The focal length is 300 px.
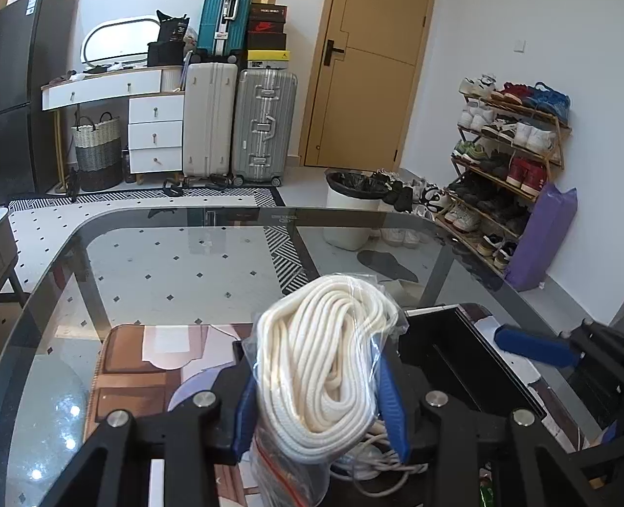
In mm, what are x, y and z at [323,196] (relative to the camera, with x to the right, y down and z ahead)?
(71, -358, 1863)

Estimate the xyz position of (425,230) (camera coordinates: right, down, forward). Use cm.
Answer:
(22.8, -4.8, 57.3)

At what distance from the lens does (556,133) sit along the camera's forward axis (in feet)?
3.242

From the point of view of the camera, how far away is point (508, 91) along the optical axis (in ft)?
3.830

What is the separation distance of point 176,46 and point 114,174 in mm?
885

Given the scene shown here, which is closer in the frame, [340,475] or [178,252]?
[340,475]

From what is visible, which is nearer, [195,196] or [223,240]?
[223,240]

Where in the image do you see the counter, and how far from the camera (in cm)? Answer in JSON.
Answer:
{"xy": [167, 251], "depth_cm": 37.5}

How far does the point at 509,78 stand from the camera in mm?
1328

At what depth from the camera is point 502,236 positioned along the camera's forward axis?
1.432 metres

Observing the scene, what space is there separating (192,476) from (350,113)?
8.168ft

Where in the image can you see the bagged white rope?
[323,355]

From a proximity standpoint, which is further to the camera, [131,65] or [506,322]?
[131,65]

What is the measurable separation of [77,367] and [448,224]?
1.907 meters

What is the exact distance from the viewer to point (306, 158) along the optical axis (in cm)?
236.0

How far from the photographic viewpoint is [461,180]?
5.611 feet

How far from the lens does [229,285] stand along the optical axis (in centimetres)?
33.8

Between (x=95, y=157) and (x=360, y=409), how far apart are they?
6.605 feet

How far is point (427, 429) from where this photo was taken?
6.7 centimetres
